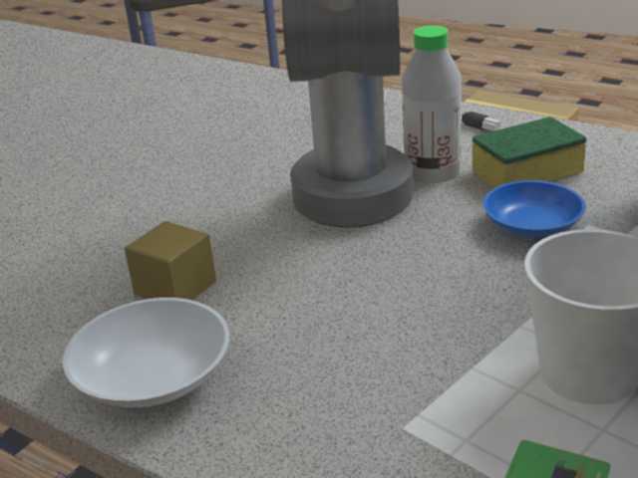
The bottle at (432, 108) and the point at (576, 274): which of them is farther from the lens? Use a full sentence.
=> Of the two, the bottle at (432, 108) and the point at (576, 274), the farther is the bottle at (432, 108).
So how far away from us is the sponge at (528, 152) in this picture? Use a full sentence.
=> From the viewpoint of this photo, the sponge at (528, 152) is 808mm away.
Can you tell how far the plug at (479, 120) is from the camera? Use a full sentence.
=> In camera coordinates, the plug at (479, 120) has a depth of 935mm.
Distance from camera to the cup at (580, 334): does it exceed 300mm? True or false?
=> True.
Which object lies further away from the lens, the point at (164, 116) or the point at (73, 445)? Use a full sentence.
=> Between the point at (164, 116) and the point at (73, 445), the more distant from the lens is the point at (164, 116).
